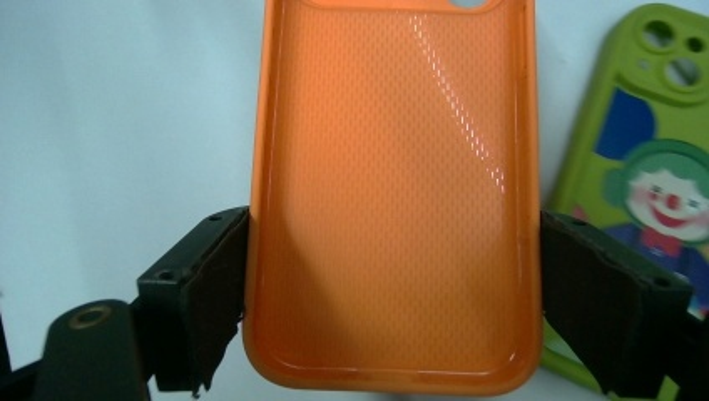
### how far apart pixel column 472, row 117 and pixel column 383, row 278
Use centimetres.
4.5 centimetres

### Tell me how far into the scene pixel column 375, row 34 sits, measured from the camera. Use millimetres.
94 millimetres

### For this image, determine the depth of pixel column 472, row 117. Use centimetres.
9.1 centimetres

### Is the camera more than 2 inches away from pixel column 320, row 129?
yep

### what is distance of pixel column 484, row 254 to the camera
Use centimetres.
8.6 centimetres

